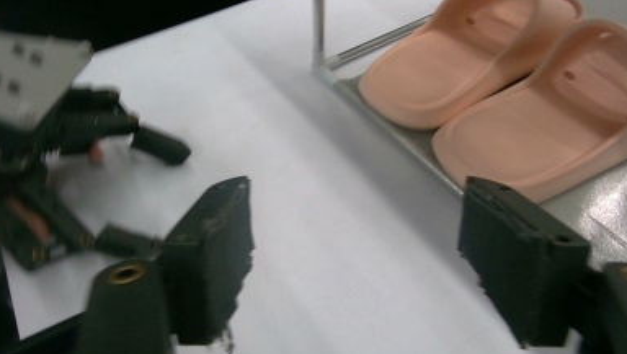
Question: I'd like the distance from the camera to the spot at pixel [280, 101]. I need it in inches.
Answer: 13.0 inches

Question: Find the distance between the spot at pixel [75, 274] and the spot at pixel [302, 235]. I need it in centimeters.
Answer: 15.2 centimeters

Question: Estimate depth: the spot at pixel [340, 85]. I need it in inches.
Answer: 13.1 inches

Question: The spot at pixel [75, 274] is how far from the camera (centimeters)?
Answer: 23.8 centimeters

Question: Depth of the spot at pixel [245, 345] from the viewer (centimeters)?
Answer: 21.0 centimeters

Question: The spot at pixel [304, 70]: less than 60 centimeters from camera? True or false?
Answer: True

